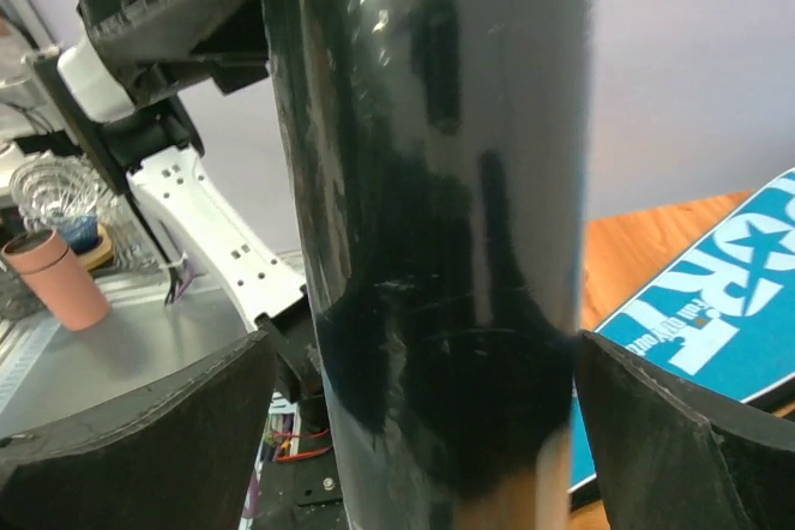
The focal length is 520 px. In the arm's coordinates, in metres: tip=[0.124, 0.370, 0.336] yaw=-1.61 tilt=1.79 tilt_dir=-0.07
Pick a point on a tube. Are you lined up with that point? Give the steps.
Tube: pixel (433, 86)
Spot straight below the gripper: (406, 347)
Error right in the image ≈ 0.018 m
Error up in the image ≈ -0.009 m, after correcting for the viewing angle (in raw pixels, the point is above the landing spot)
Image right, in the arm's axes = (cos(yaw), sin(yaw)) = (cos(-1.61), sin(-1.61)) = (-0.039, -0.999)
Image up, in the arm's axes = (-sin(yaw), cos(yaw)) = (0.999, -0.039)
Move = error right * image right + error up * image up = 0.018 * (-0.039, -0.999) + (-0.009) * (0.999, -0.039) = (-0.010, -0.018) m
Target = tip + move = (0.124, 0.370) + (-0.010, -0.018) = (0.114, 0.352) m
Distance to move = sqrt((-0.010)^2 + (-0.018)^2) = 0.021 m
Lined up (within 0.02 m)? 0.021 >= 0.02, so no
